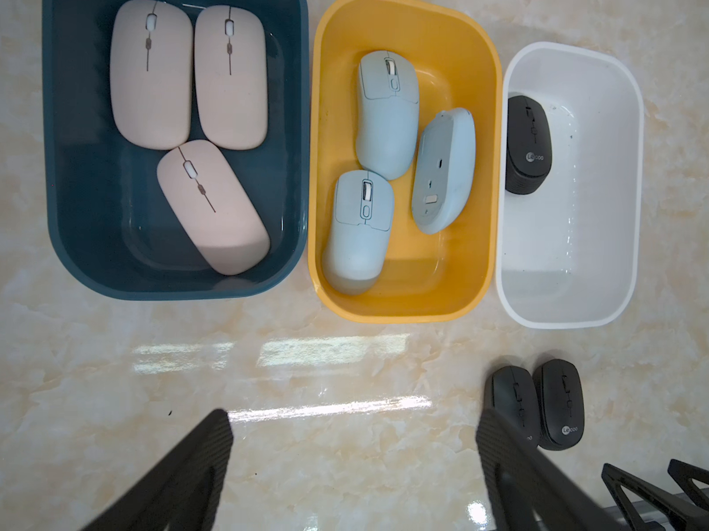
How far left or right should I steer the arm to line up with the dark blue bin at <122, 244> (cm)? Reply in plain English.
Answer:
The left-right offset of the dark blue bin at <122, 244> with respect to the end effector is 19.4 centimetres left.
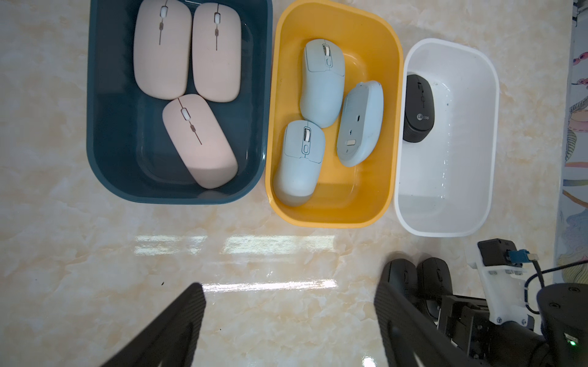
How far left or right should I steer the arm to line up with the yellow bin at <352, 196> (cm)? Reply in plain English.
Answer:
The left-right offset of the yellow bin at <352, 196> with respect to the end effector is 9.2 centimetres right.
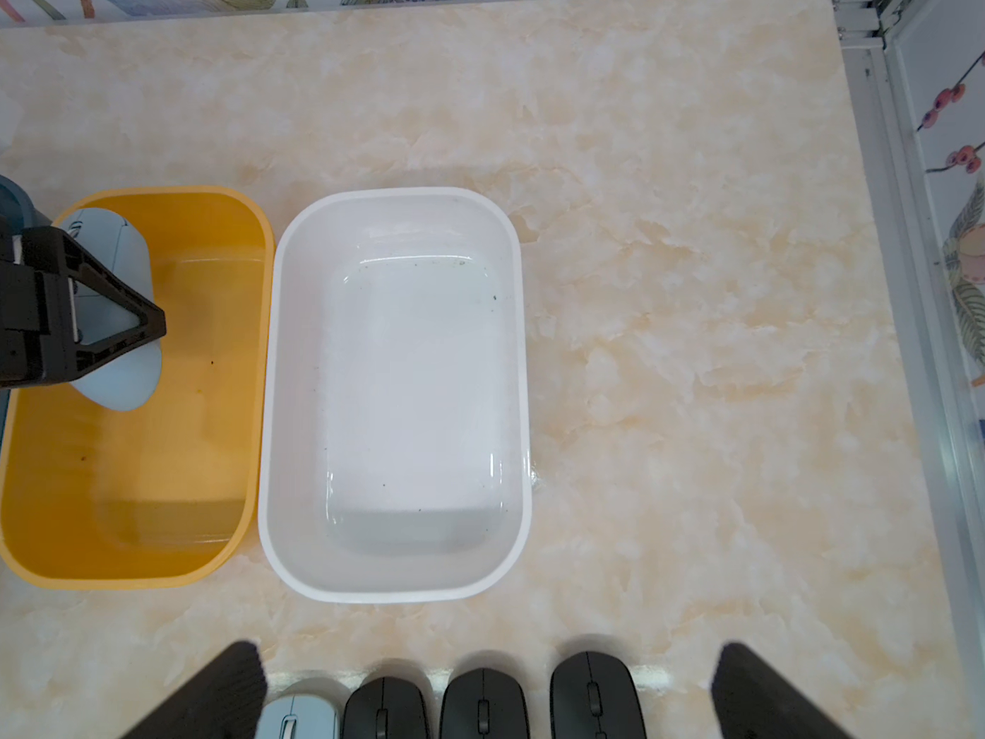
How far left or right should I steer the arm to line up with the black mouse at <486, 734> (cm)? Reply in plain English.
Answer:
The left-right offset of the black mouse at <486, 734> with respect to the end effector is 0.2 centimetres left.
